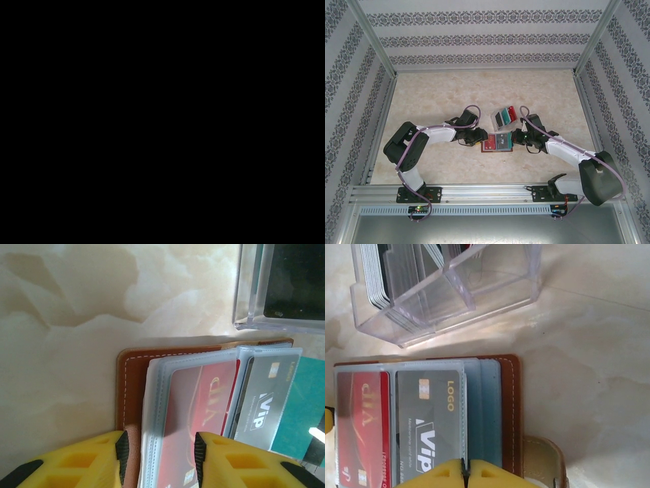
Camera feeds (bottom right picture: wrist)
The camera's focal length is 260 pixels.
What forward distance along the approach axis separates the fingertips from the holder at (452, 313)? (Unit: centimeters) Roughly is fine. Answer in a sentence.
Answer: The fingertips would draw even with the holder at (452, 313) after a forward move of 8 centimeters.
